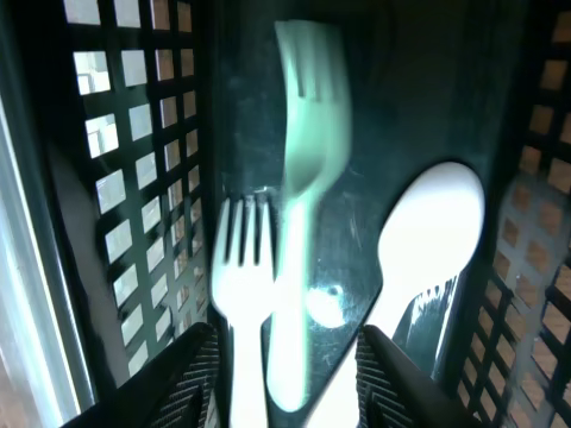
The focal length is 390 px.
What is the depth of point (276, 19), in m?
0.126
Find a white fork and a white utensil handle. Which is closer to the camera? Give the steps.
White fork: at (242, 279), depth ≈ 15.6 cm
White utensil handle: at (249, 402), depth ≈ 18.0 cm
Comparison: 15.6 < 18.0
Answer: white fork
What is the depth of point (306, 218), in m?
0.149
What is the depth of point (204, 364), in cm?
7.3
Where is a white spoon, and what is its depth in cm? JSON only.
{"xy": [434, 224], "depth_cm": 14.2}
